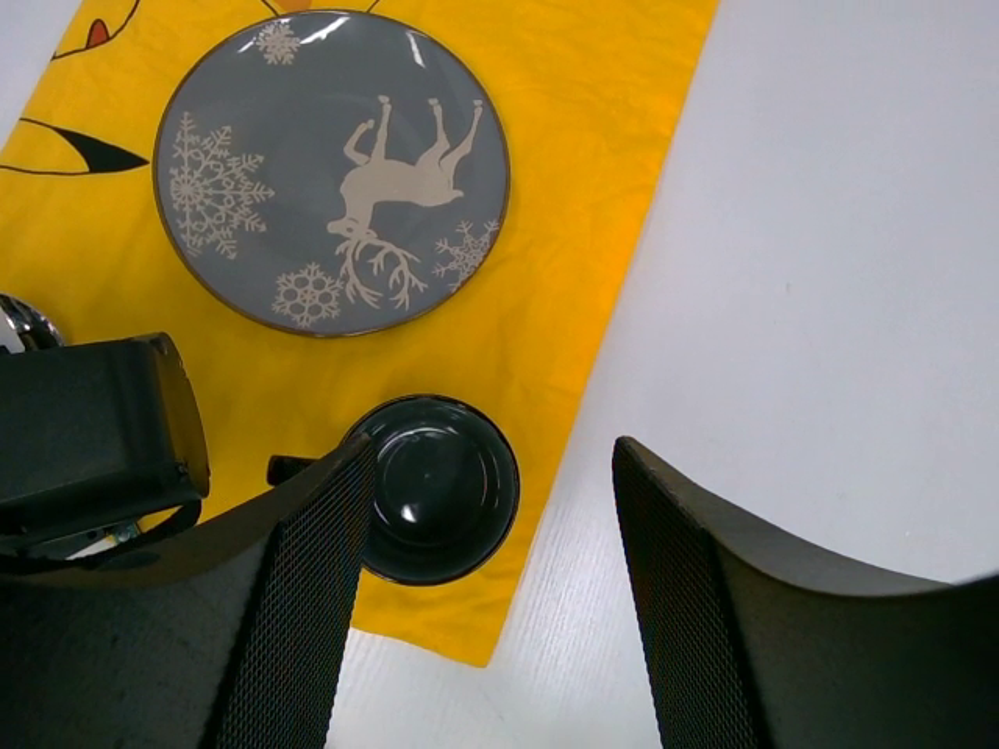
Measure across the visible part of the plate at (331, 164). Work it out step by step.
Real span ≈ 21.2 cm
Edges: (155, 173), (508, 173)
Apparent span = 508 − 155 = 353 px
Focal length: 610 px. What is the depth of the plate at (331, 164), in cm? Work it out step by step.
Distance = focal length × real span ÷ apparent span = 610 × 21.2 ÷ 353 = 36.6 cm
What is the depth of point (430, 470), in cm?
35.7
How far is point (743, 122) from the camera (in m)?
0.431
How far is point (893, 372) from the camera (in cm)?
41.7
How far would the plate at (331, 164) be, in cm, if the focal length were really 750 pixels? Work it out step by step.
Distance = focal length × real span ÷ apparent span = 750 × 21.2 ÷ 353 = 45.0 cm
